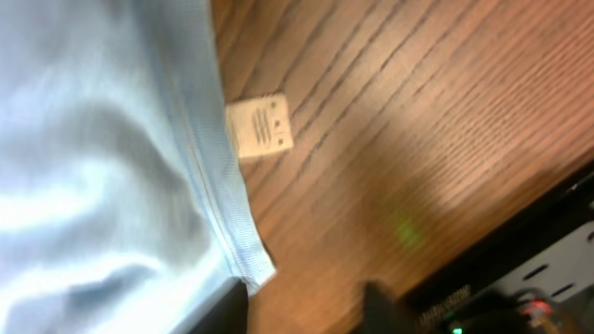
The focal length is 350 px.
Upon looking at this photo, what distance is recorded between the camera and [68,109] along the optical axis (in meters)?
0.12

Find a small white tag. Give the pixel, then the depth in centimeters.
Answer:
[259,127], 14.3 centimeters

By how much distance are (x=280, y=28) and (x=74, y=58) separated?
2.70 inches

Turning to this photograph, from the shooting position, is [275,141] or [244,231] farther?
[244,231]

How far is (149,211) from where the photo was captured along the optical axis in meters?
0.16

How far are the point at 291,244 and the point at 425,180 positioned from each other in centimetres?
7.8

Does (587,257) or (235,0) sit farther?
(587,257)

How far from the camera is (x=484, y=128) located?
16.3cm

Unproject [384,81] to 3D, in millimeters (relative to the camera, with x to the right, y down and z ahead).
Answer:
(35, -35, 140)

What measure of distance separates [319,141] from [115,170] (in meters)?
0.09

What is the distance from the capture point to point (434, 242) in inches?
8.26

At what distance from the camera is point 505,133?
0.17m

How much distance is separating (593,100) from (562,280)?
4.48 inches

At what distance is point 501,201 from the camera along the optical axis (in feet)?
0.65

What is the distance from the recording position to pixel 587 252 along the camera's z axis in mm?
196

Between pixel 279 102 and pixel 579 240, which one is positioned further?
pixel 579 240

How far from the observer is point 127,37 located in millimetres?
113

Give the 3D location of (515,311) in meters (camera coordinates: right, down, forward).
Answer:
(0.139, 0.092, 0.217)
